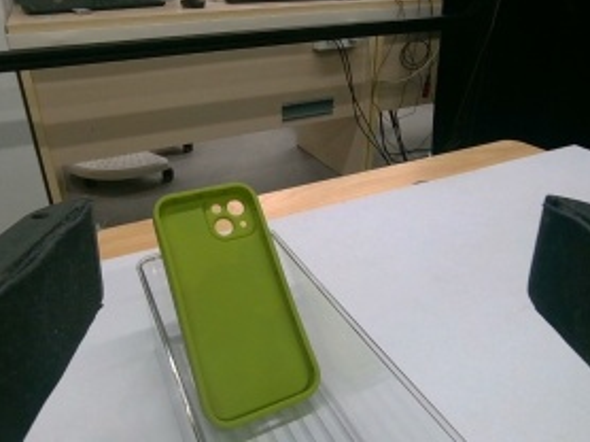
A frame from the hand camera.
Edge to edge, the green case at [255, 370] spans 0.075 metres.
The span of the green case at [255, 370] along its longest direction is 0.151 metres.
Looking through the camera, the green case at [255, 370] is about 0.286 metres away.
